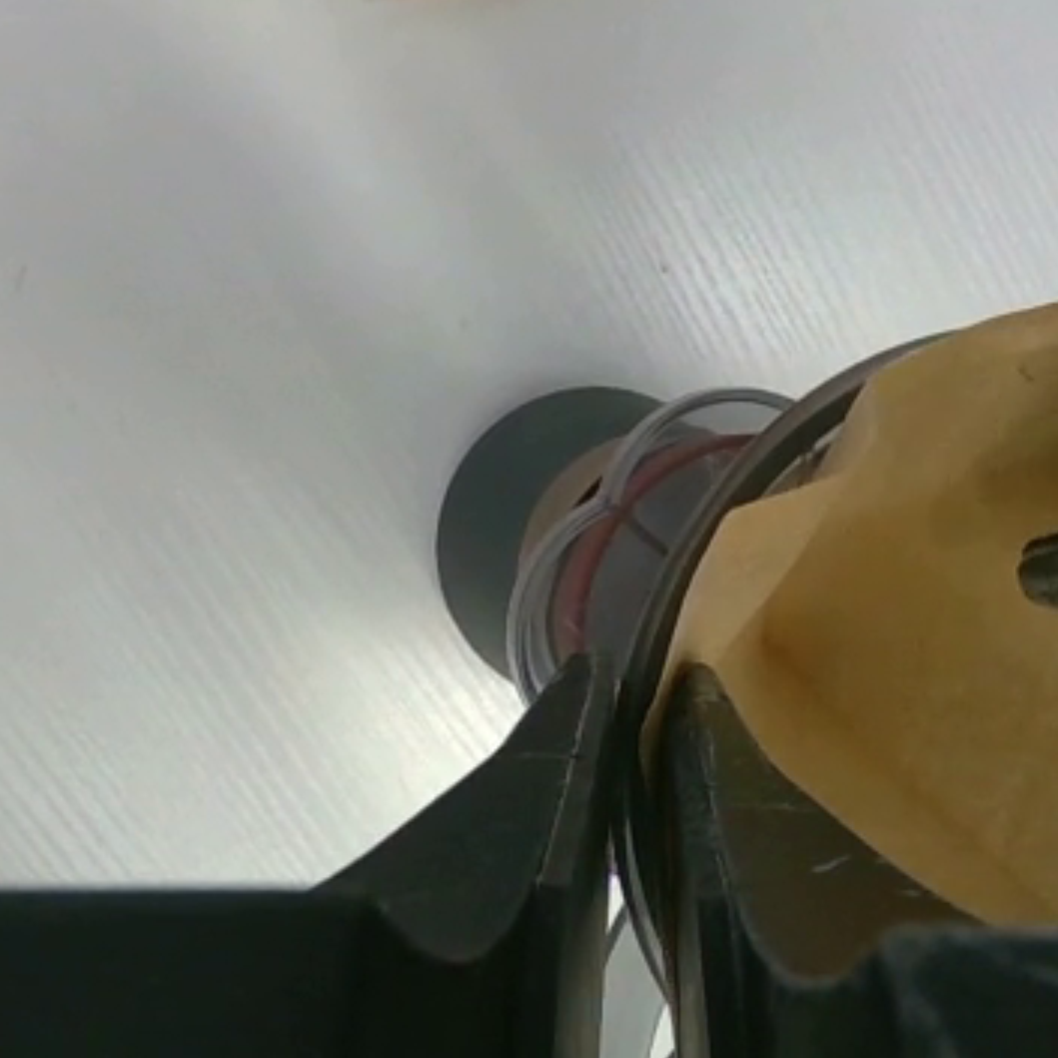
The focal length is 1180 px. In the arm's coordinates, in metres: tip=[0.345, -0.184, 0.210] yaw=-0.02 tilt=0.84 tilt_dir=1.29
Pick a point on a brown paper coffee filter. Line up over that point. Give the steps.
Brown paper coffee filter: at (1050, 765)
Going straight down, the gripper lands at: (463, 574)
Gap right in the image ≈ 0.065 m
Gap up in the image ≈ -0.016 m
Image right, in the arm's axes = (cos(yaw), sin(yaw)) = (cos(-0.02), sin(-0.02)) = (1.000, -0.020)
Image up, in the arm's axes = (-sin(yaw), cos(yaw)) = (0.020, 1.000)
Move = gap right × image right + gap up × image up = 0.065 × (1.000, -0.020) + (-0.016) × (0.020, 1.000) = (0.065, -0.017) m
Goal = tip + move = (0.345, -0.184) + (0.065, -0.017) = (0.410, -0.201) m
Length of the move = √(0.065² + (-0.017)²) = 0.067 m
Lined up before the move (within 0.02 m)? 0.067 ≥ 0.02, so no
